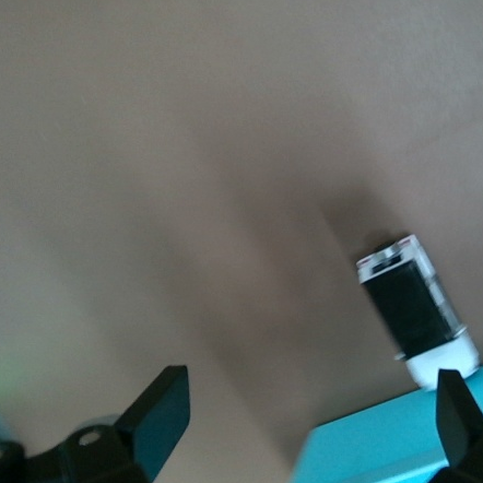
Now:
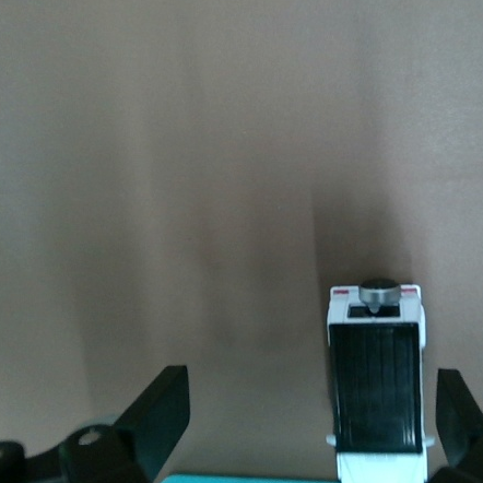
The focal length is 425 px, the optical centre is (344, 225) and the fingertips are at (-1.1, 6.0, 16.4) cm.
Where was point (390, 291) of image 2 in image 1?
[393, 246]
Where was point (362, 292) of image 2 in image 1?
[376, 255]
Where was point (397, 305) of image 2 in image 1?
[399, 254]
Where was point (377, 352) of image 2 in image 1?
[398, 287]
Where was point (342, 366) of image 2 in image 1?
[381, 306]
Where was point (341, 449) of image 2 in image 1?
[406, 358]
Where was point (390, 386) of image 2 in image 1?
[414, 305]
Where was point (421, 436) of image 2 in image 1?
[453, 328]
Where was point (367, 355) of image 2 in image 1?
[393, 292]
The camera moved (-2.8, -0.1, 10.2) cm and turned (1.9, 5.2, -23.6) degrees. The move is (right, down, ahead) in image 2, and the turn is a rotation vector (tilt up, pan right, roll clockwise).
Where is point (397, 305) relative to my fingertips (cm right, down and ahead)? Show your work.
Match in image 1: (399, 254)
Lens distortion: small
With the camera's turn undone = (399, 254) rotated by (-1.9, -5.2, 23.6) degrees = (342, 279)
Disparity in x = 342 - 397 = -55 px
Pixels from centre = 342 - 344 = -2 px
Depth = (focal length × move right - pixels from centre × move ahead) / disparity = (425 × (-2.8) - (-2) × 10.2) / (-55) = (-1190 - (-20.4)) / (-55) = -1169.6 / (-55) = 21.3 cm
Right of the camera = (x - centre x) × depth / focal length = (397 - 344) × 21.3 / 425 = 2.7 cm
Down from the camera = (y - centre y) × depth / focal length = (305 - 225) × 21.3 / 425 = 4.0 cm
From the fingertips = (right, down, depth) - fingertips = (2.7, 4.0, 21.3) - (-1.1, 6.0, 16.4) = (3.8, -2.0, 4.9) cm
Between the fingers? no
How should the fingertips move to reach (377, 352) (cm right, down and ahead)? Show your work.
Match in image 1: (398, 287)
Lens distortion: small
With the camera's turn undone = (398, 287) rotated by (-1.9, -5.2, 23.6) degrees = (328, 309)
Disparity in x = 328 - 377 = -49 px
Pixels from centre = 328 - 344 = -16 px
Depth = (focal length × move right - pixels from centre × move ahead) / disparity = (425 × (-2.8) - (-16) × 10.2) / (-49) = (-1190 - (-163.2)) / (-49) = -1026.8 / (-49) = 21.0 cm
Right of the camera = (x - centre x) × depth / focal length = (377 - 344) × 21.0 / 425 = 1.6 cm
Down from the camera = (y - centre y) × depth / focal length = (352 - 225) × 21.0 / 425 = 6.3 cm
From the fingertips = (right, down, depth) - fingertips = (1.6, 6.3, 21.0) - (-1.1, 6.0, 16.4) = (2.7, 0.3, 4.6) cm
Between the fingers? no
